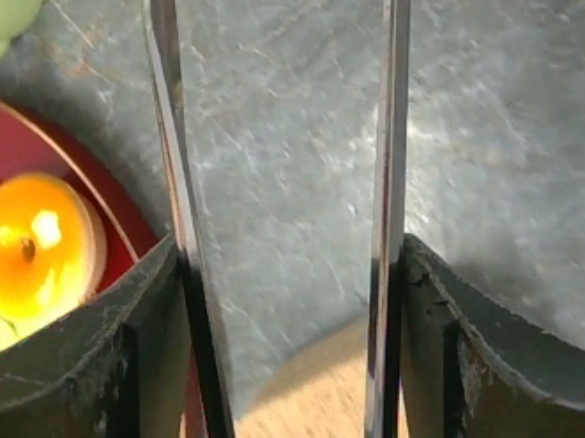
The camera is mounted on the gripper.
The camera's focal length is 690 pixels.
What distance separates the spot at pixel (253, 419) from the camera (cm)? 25.8 cm
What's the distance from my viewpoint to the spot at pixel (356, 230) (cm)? 28.0 cm
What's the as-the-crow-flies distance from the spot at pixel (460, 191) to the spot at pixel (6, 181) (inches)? 8.2 in
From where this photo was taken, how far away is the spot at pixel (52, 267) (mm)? 312 mm
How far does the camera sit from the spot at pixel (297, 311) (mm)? 299 mm
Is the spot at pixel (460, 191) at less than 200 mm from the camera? No
